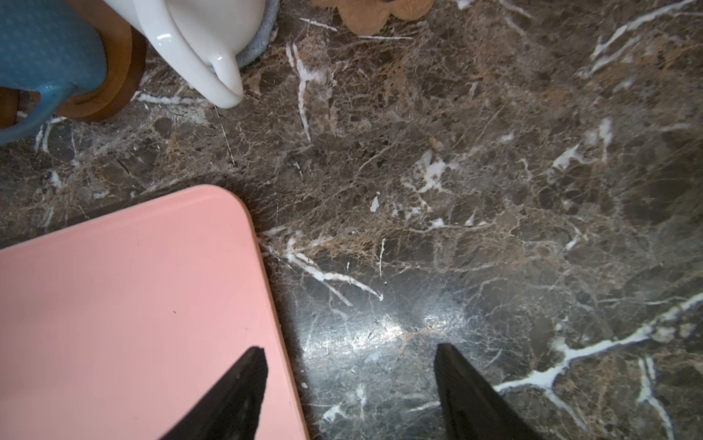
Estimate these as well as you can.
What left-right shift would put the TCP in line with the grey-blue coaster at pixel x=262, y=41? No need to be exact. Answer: I'd say 6 cm left.
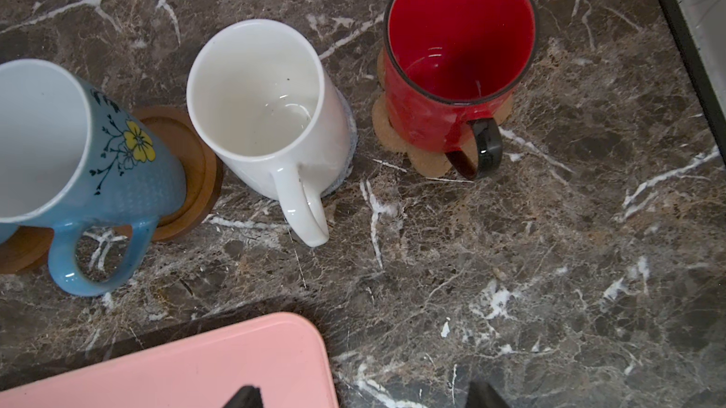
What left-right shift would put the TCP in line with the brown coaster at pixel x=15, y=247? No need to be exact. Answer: I'd say 29 cm left.
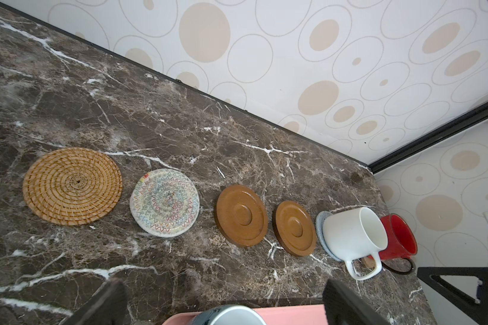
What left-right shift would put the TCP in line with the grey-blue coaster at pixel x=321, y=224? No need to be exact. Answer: I'd say 23 cm right.
